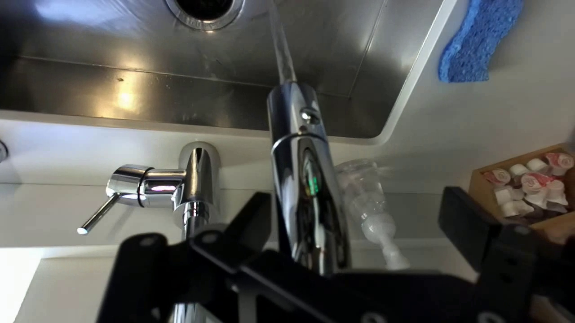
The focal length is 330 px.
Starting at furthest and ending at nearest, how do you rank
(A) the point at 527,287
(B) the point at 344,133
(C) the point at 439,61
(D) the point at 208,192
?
(B) the point at 344,133
(C) the point at 439,61
(D) the point at 208,192
(A) the point at 527,287

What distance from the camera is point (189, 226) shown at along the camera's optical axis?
354 mm

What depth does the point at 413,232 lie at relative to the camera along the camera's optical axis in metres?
0.534

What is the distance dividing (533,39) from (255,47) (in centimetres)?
40.0

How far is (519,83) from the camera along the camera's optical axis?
0.489 metres

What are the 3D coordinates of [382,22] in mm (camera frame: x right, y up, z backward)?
(156, 236, -554)

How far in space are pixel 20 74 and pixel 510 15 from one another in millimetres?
636

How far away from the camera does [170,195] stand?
38.5 cm

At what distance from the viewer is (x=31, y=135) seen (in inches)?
15.32

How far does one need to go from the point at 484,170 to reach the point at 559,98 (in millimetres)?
157

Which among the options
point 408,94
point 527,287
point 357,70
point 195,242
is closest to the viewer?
point 527,287

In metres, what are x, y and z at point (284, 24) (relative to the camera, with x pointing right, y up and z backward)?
(-0.010, 0.226, -0.538)

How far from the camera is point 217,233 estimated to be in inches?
4.48

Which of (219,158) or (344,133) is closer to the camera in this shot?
(219,158)

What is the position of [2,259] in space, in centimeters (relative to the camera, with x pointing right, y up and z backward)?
(-32.2, -10.9, -37.0)

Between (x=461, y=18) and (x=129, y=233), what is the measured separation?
0.484 metres

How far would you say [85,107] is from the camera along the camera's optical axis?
427 millimetres

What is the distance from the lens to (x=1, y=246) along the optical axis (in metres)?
0.361

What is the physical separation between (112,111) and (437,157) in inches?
19.77

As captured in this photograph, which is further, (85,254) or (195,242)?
(85,254)

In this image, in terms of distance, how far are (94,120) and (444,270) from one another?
0.539 metres

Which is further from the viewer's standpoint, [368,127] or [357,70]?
[357,70]

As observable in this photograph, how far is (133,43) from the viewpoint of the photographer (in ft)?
1.666
